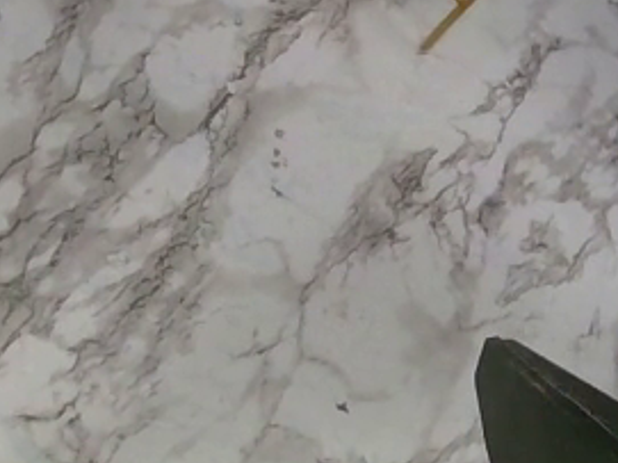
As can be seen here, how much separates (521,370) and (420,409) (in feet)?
1.225

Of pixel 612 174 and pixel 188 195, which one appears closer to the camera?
pixel 188 195

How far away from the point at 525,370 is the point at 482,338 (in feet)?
1.325

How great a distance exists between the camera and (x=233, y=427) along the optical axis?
44.9 cm

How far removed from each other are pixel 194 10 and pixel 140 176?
11.0cm

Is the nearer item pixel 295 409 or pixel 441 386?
pixel 295 409

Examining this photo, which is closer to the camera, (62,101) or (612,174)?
(62,101)

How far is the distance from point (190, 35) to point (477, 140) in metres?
0.191

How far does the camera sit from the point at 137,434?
1.407ft

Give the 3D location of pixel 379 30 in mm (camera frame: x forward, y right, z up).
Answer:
(562, 43, 125)

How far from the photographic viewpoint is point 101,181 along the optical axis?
0.460m

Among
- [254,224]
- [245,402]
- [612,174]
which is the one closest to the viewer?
[245,402]

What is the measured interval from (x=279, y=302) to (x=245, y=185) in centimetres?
6.7

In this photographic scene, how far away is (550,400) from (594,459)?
0.052 ft

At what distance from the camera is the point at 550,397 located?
118 millimetres

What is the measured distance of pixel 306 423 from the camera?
1.527 feet

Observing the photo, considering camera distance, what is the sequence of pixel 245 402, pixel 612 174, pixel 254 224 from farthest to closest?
pixel 612 174
pixel 254 224
pixel 245 402

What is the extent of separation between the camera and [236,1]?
0.527m

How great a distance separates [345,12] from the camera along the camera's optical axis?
556mm

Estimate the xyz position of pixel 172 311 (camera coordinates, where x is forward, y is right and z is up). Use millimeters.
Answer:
(454, -70, -41)

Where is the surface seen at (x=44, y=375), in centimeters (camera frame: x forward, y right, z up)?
(41.9, -12.7, -6.9)

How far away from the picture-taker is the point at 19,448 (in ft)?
1.327

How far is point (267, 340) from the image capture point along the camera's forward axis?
1.544 feet
